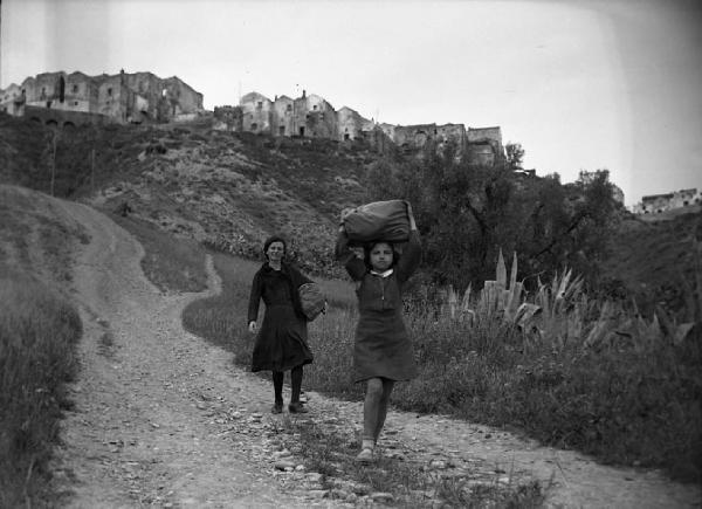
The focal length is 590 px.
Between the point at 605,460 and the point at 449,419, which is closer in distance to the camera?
the point at 605,460

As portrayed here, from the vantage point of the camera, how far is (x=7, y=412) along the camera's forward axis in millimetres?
4562

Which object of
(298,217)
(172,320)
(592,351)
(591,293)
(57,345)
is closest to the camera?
(592,351)

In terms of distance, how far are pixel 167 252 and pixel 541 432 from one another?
26.1 metres

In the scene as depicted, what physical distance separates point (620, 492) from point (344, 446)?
256cm

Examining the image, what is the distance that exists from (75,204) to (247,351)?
2940 centimetres

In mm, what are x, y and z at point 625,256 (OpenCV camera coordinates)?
(7731, 66, 16516)

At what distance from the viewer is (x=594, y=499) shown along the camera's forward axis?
375cm

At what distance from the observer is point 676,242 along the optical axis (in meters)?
5.25

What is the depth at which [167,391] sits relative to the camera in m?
7.86

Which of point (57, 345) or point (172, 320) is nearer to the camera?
point (57, 345)

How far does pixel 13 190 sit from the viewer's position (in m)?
31.4

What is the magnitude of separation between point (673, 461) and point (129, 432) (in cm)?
462

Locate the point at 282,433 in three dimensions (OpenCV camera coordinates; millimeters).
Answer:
(-702, 1836, 6012)

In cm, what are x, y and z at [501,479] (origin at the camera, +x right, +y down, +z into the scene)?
(117, 174, 455)

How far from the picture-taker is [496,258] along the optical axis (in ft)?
53.6

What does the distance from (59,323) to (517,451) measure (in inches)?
353

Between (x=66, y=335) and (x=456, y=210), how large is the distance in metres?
11.0

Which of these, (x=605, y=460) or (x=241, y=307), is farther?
(x=241, y=307)

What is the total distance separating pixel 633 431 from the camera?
440 centimetres

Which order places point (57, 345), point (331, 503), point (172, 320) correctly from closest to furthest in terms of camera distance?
point (331, 503) < point (57, 345) < point (172, 320)

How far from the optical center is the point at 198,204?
1804 inches

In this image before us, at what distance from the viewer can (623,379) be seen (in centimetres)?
502
